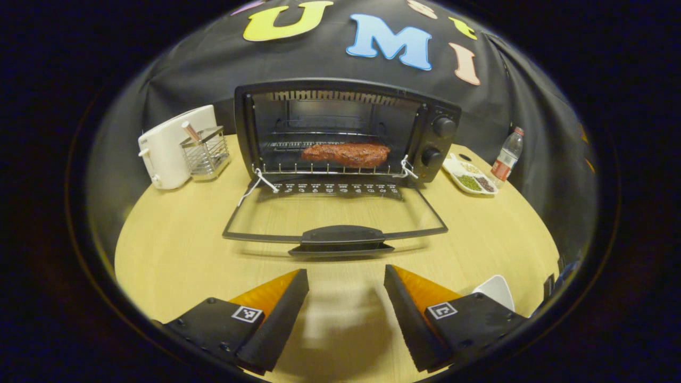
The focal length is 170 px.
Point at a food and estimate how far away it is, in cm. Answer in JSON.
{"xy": [351, 155], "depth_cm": 22.8}
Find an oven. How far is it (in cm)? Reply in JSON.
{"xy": [343, 125], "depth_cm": 41.1}
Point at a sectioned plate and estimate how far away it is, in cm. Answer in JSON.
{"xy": [455, 168], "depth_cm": 39.2}
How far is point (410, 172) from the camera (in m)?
0.258
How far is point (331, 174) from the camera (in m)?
0.281
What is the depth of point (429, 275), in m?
0.176
